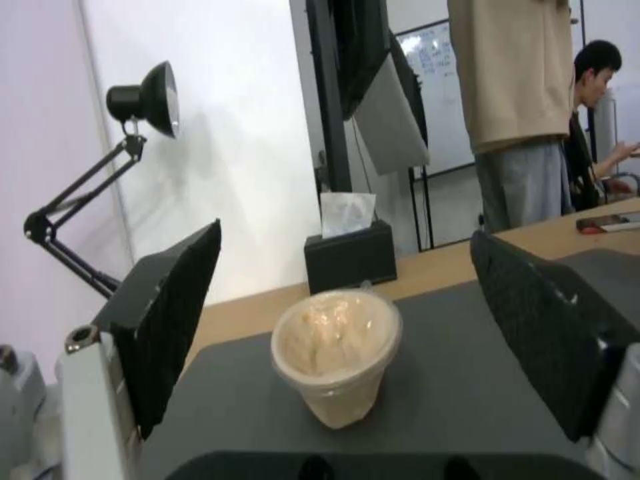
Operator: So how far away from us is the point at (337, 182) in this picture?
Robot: 100.1cm
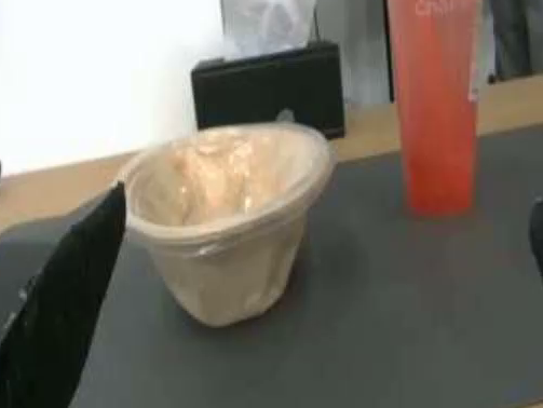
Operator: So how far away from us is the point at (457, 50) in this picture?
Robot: 38.6cm
